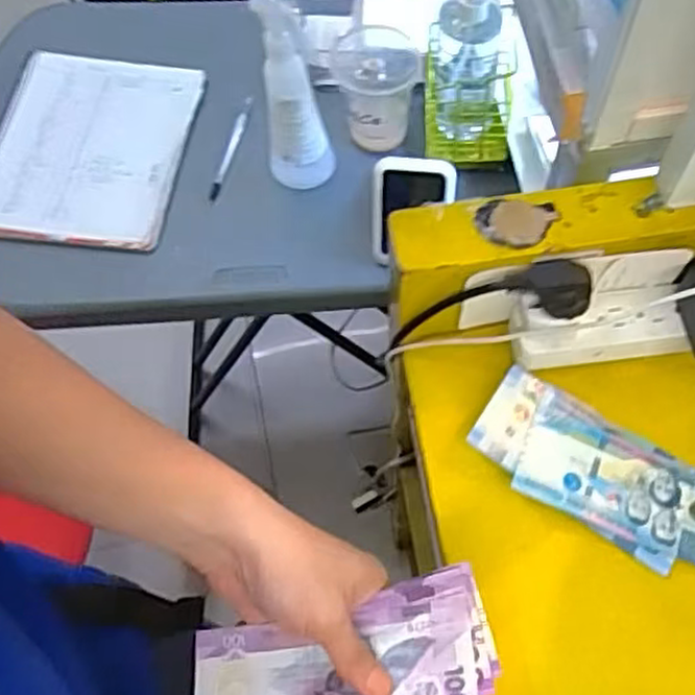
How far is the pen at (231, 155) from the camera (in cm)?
88.7
